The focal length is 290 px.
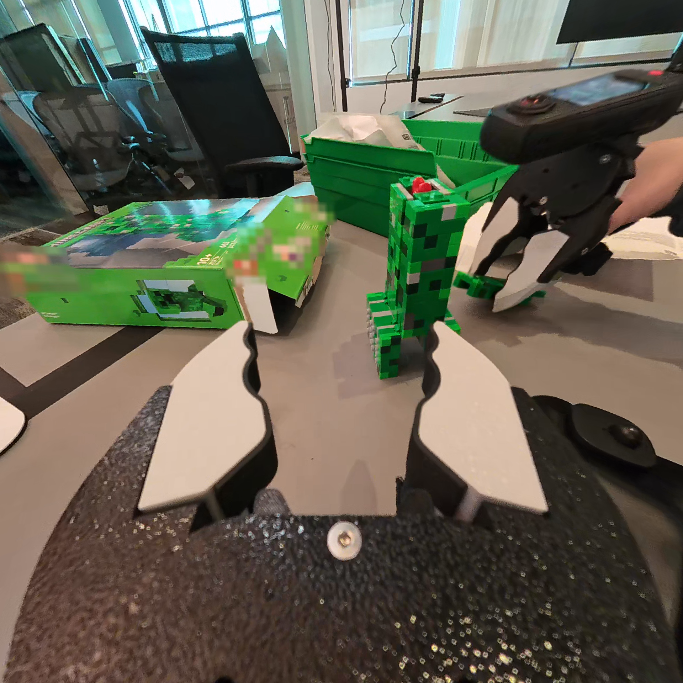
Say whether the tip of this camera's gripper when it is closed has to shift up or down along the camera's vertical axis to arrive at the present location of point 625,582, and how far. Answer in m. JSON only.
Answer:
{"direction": "down", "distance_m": 0.050}

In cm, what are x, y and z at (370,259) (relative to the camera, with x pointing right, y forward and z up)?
(4.3, 42.2, 12.1)

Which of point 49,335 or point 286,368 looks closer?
point 286,368

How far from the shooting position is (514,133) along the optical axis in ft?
0.564

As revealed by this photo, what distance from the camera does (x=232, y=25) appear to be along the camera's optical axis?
144.85 inches

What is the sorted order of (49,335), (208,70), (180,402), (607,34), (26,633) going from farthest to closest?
(607,34), (208,70), (49,335), (180,402), (26,633)

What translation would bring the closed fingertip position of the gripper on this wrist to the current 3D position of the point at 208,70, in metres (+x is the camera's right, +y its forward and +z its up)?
(-0.436, 0.793, 0.878)

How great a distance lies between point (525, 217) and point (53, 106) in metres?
3.680

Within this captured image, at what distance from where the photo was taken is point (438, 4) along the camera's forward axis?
2.796 meters

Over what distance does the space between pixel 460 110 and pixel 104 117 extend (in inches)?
124.79

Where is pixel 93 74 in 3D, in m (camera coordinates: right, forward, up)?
(-3.171, 3.662, 3.407)

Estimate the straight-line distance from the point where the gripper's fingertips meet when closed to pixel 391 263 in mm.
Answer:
100

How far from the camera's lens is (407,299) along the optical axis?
0.638 feet

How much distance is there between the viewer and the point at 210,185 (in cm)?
300.9

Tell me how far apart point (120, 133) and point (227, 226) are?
333.4 cm

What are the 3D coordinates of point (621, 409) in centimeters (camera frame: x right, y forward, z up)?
(21.4, 21.9, -5.2)

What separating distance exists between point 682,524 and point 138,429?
265mm

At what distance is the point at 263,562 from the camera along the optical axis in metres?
0.047

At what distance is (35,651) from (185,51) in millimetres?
1320

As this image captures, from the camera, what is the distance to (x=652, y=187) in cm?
21.4

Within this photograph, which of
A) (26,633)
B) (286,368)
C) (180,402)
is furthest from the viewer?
(286,368)

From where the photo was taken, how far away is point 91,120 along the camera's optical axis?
2.369 metres

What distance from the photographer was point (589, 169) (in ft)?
0.679

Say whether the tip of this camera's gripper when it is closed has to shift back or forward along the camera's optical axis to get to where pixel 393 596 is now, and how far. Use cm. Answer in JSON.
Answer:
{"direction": "back", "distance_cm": 10.1}

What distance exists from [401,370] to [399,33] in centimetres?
434.4

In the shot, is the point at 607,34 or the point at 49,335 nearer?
the point at 49,335

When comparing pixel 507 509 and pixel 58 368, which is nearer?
pixel 507 509
